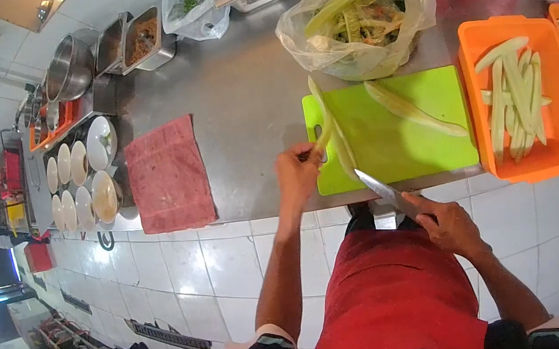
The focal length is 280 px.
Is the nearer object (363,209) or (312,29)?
(312,29)

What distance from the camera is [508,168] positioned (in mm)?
401

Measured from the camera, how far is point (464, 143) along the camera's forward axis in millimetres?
432

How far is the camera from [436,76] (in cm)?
44.7

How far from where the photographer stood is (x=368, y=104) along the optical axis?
49.2 cm

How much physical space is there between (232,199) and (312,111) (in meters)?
0.265

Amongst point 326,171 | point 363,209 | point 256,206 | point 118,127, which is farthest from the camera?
point 363,209

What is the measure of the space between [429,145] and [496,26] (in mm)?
270

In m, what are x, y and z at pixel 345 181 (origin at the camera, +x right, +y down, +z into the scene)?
(0.128, 0.015, 0.527)

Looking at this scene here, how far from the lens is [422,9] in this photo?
0.298 m

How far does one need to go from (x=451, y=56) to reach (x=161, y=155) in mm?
736

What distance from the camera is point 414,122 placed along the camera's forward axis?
0.464 m

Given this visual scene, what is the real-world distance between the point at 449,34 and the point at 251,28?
0.465m

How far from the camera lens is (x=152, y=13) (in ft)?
2.112

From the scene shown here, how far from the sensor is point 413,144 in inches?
18.63

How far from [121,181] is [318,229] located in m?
0.977

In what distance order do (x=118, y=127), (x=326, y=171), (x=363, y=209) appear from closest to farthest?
(x=326, y=171) → (x=118, y=127) → (x=363, y=209)

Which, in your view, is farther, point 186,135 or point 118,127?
point 118,127

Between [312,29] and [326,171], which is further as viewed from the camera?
[326,171]

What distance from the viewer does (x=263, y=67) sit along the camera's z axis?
0.601m

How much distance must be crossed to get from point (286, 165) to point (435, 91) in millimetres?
319

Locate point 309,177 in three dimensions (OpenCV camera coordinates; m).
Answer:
(0.045, 0.004, 0.422)

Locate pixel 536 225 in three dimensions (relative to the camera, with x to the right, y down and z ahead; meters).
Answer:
(1.391, 0.349, 1.012)
